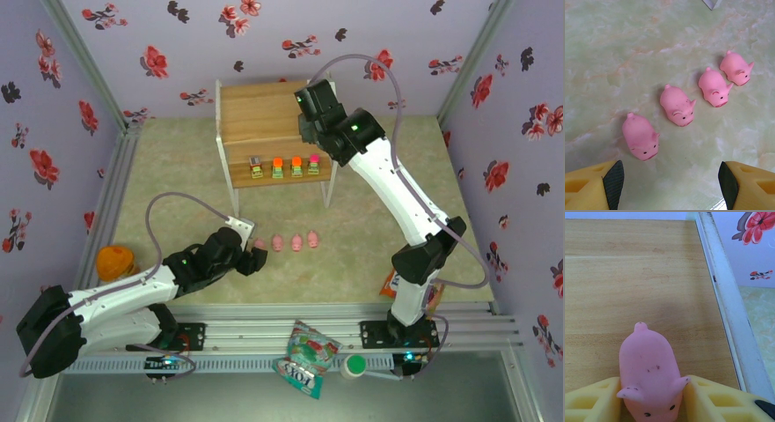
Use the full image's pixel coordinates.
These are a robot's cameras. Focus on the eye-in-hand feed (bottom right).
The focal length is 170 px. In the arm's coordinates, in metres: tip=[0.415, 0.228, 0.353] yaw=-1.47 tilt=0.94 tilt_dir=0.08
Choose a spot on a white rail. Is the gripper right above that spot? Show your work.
White rail: at (725, 303)
Spot straight below the gripper: (653, 384)
Error right in the picture ≈ 0.042 m
Error up in the picture ≈ 0.041 m
Picture right, in the arm's axes = (cos(yaw), sin(yaw)) = (cos(-1.47), sin(-1.47)) = (0.101, -0.995)
Picture up, in the arm's axes = (-sin(yaw), cos(yaw)) = (0.995, 0.101)
Move = error right × picture right + error up × picture up = 0.042 × (0.101, -0.995) + 0.041 × (0.995, 0.101) = (0.045, -0.038) m
Goal = tip + move = (0.415, 0.228) + (0.045, -0.038) = (0.460, 0.190) m
Length of the move = √(0.045² + (-0.038)²) = 0.059 m
Lined up (within 0.02 m)? 0.059 ≥ 0.02, so no
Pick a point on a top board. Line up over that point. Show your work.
Top board: at (597, 277)
Spot straight below the gripper: (653, 384)
Error right in the picture ≈ -0.042 m
Error up in the picture ≈ 0.079 m
Picture right, in the arm's axes = (cos(yaw), sin(yaw)) = (cos(-1.47), sin(-1.47)) = (0.101, -0.995)
Picture up, in the arm's axes = (-sin(yaw), cos(yaw)) = (0.995, 0.101)
Move = error right × picture right + error up × picture up = -0.042 × (0.101, -0.995) + 0.079 × (0.995, 0.101) = (0.074, 0.050) m
Goal = tip + move = (0.415, 0.228) + (0.074, 0.050) = (0.489, 0.278) m
Length of the move = √(0.074² + 0.050²) = 0.089 m
Already lined up (within 0.02 m)? 0.089 ≥ 0.02, so no
